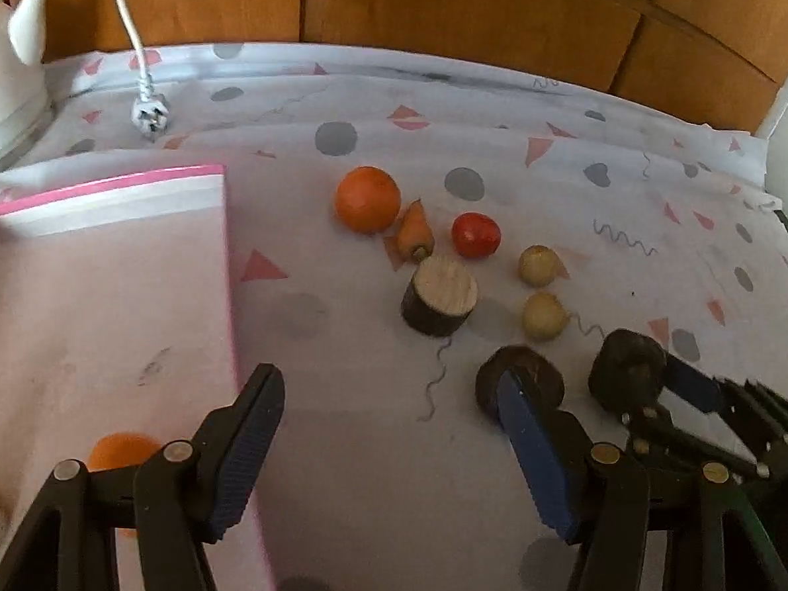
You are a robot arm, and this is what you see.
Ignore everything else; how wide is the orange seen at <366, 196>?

Approx. 3.8 centimetres

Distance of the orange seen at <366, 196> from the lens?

Approx. 22.8 centimetres

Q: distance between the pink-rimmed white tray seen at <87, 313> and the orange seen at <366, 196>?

Approx. 17.1 centimetres

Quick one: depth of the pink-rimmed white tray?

Approx. 17.1 centimetres

